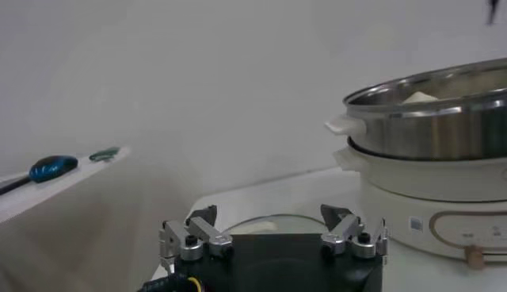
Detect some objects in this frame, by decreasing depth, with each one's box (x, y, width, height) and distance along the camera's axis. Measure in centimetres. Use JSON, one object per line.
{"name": "dark green object", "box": [89, 147, 31, 15], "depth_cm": 58.3}
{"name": "blue computer mouse", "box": [29, 156, 49, 27], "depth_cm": 47.0}
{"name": "white electric cooker", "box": [334, 147, 173, 114], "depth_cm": 31.8}

